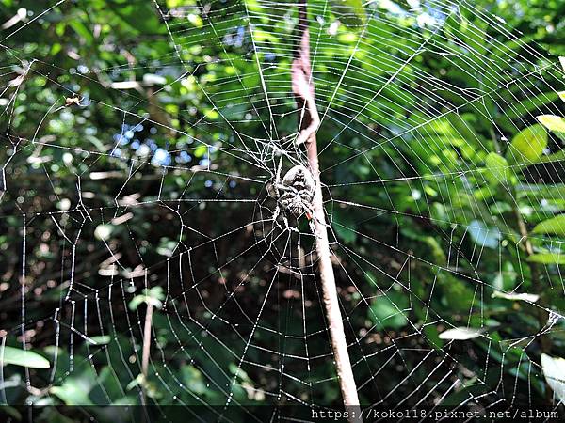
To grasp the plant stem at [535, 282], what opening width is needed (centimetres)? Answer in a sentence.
The estimated width of the plant stem at [535, 282] is 0.5 cm.
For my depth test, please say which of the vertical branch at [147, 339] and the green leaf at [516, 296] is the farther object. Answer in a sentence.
Of the vertical branch at [147, 339] and the green leaf at [516, 296], the one with the larger depth is the vertical branch.
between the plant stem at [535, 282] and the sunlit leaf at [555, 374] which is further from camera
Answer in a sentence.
Comparing the sunlit leaf at [555, 374] and the plant stem at [535, 282], the more distant object is the plant stem.
